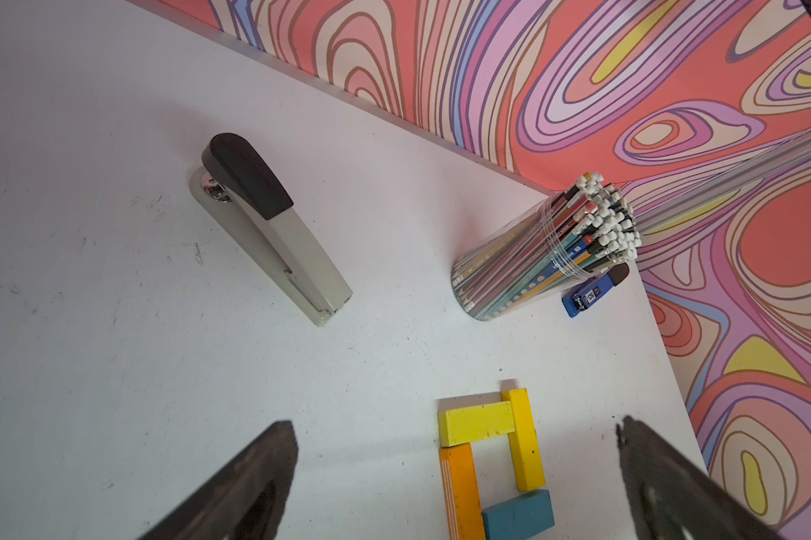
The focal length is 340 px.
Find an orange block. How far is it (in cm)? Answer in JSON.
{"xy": [461, 488], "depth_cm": 29.4}
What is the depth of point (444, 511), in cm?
28.9
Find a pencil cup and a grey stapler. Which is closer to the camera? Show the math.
Pencil cup: pixel (521, 266), depth ≈ 32.5 cm
Grey stapler: pixel (236, 188), depth ≈ 23.6 cm
Depths: 23.6 < 32.5
Answer: grey stapler
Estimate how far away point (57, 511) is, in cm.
17.0
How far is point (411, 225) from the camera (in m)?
0.389
